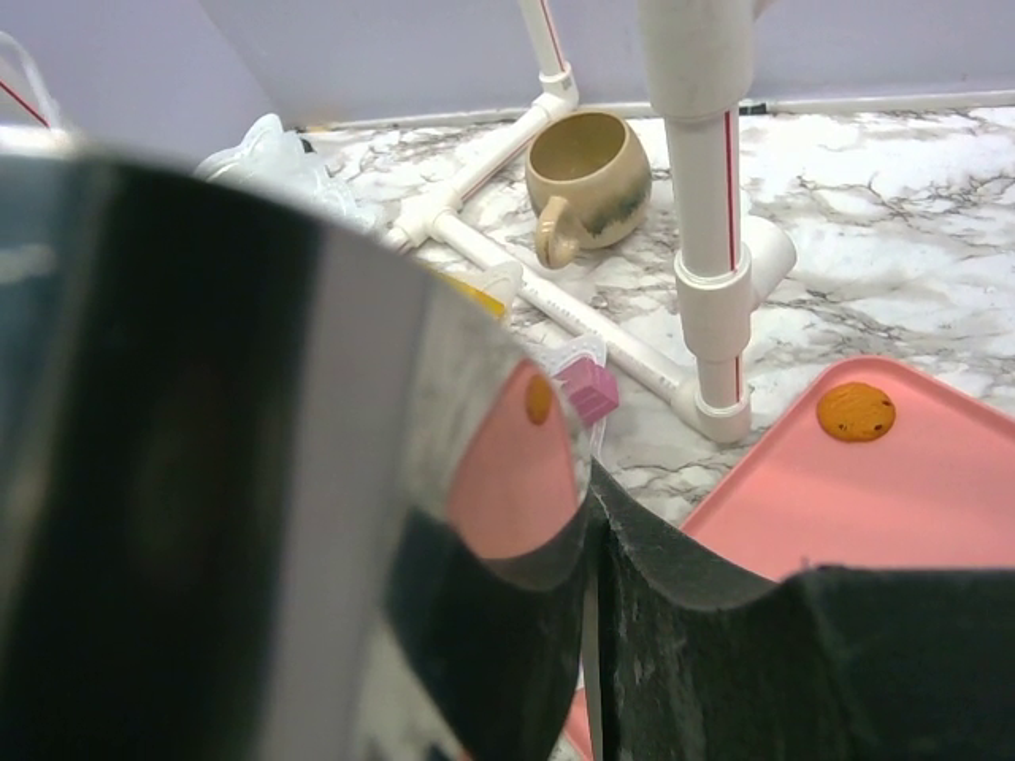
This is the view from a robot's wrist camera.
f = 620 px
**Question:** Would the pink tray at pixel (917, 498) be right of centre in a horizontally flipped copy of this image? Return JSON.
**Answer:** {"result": "no"}

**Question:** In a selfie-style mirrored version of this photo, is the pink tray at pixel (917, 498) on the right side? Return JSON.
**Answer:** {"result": "no"}

